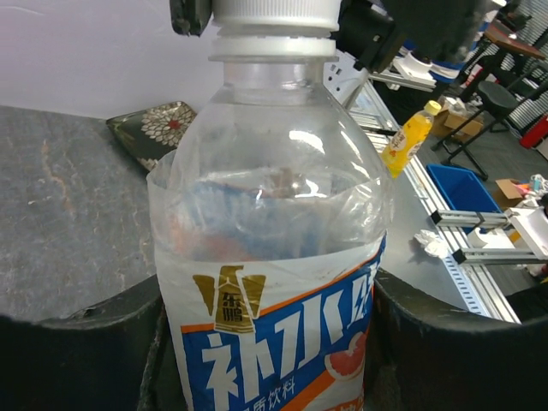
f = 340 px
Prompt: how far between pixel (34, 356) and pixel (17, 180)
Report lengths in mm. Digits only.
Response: 637

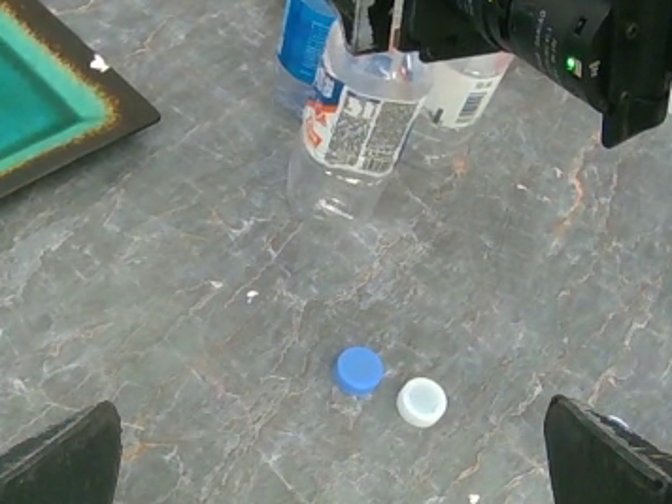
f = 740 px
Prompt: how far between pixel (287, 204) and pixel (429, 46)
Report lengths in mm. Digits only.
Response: 230

